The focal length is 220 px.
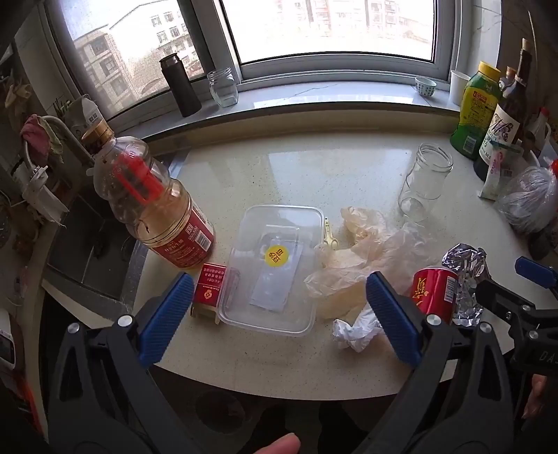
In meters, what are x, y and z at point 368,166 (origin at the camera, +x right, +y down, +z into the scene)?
(0.166, -0.099, 0.376)

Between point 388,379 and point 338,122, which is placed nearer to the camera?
point 388,379

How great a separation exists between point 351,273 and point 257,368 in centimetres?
17.2

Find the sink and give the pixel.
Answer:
(87, 244)

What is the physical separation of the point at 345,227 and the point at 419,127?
0.341 m

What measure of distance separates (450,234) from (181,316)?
374 millimetres

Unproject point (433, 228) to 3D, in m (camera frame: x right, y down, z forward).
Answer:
(0.248, 0.016, 0.285)

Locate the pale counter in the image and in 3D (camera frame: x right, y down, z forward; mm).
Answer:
(314,174), at (61, -80, 386)

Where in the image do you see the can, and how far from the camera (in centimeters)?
(436,293), 18.1 centimeters

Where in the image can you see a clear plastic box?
(275, 265)

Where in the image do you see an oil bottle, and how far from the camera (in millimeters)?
(153, 202), 214 millimeters

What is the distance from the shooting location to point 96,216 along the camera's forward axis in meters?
0.715

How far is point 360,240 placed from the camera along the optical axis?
0.275 m

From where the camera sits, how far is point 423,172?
227 millimetres

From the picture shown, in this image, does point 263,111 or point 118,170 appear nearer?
point 118,170

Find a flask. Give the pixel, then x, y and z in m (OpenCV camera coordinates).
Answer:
(179,85), at (-0.261, -0.343, 0.435)

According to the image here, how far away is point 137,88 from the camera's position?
535 millimetres

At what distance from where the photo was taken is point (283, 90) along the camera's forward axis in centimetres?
47.6

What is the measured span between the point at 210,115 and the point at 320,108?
0.868ft

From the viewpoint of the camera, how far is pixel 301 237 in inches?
10.72

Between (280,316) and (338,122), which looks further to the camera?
(338,122)

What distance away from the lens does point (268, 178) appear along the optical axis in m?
0.402

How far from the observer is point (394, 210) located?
1.040 feet
